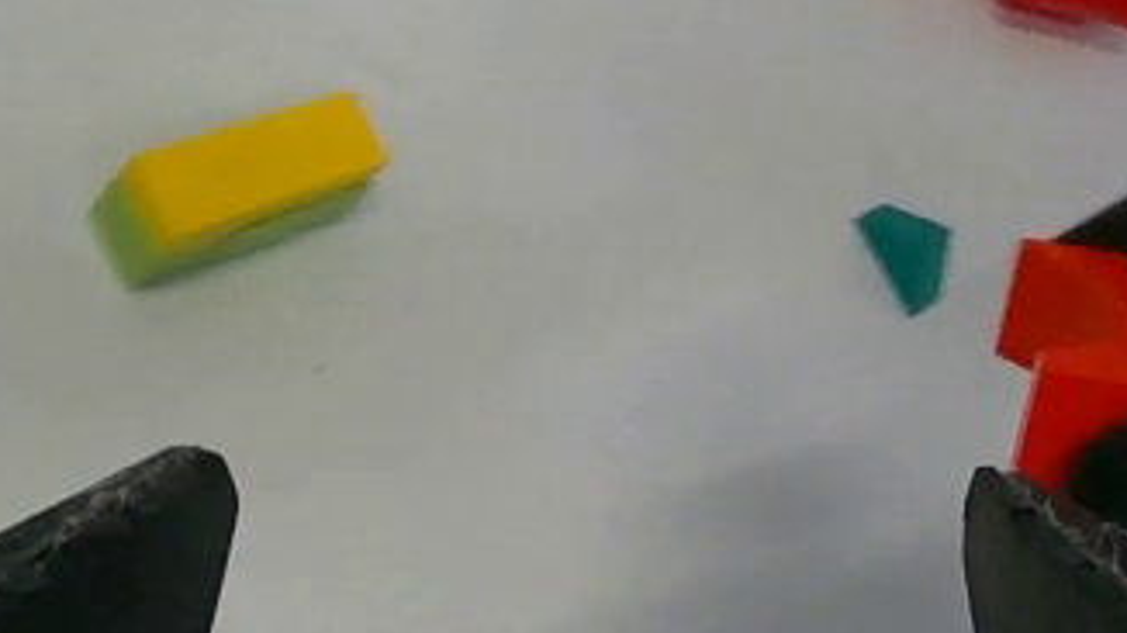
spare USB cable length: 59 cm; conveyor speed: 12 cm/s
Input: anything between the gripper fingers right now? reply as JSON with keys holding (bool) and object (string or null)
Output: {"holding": false, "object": null}
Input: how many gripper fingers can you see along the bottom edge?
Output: two fingers
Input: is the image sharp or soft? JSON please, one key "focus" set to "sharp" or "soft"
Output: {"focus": "soft"}
Input: Length of the yellow-green bar at 236,178? Use centimetres.
Output: around 8.4 cm
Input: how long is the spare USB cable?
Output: 59 cm
